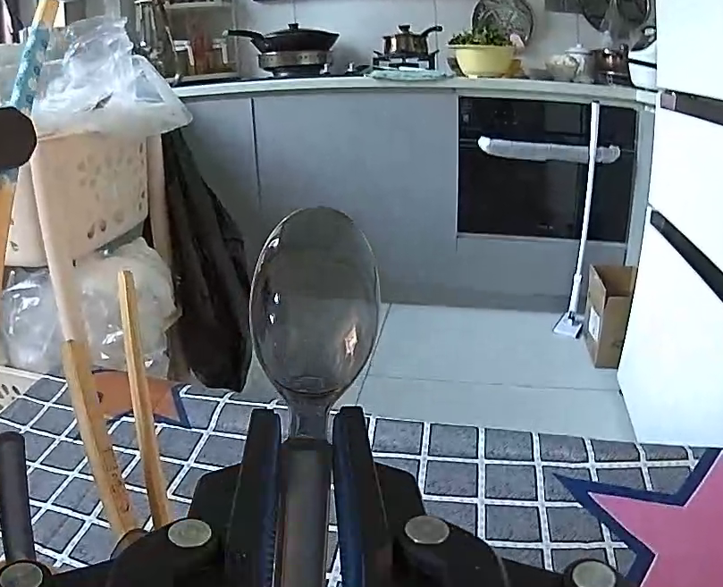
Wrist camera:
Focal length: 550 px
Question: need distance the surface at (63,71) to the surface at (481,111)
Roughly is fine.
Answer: Around 1.4 meters

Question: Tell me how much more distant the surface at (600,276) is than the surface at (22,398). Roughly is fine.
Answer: Around 1.1 meters

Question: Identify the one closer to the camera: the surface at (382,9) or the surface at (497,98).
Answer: The surface at (497,98)

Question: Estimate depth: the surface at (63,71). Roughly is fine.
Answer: Around 0.5 meters

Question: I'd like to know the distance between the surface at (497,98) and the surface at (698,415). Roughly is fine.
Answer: Around 1.2 meters

